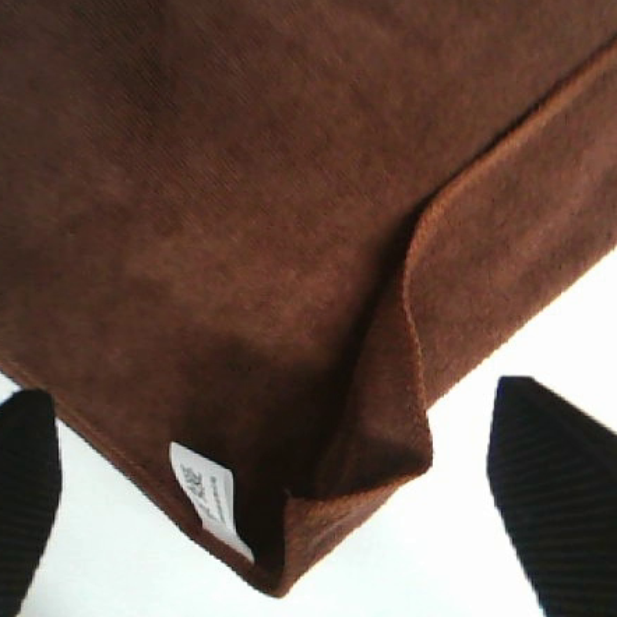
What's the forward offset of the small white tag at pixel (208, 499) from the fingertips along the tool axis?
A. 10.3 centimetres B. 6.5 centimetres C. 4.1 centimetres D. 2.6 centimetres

B. 6.5 centimetres

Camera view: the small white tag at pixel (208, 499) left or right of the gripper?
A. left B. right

A. left

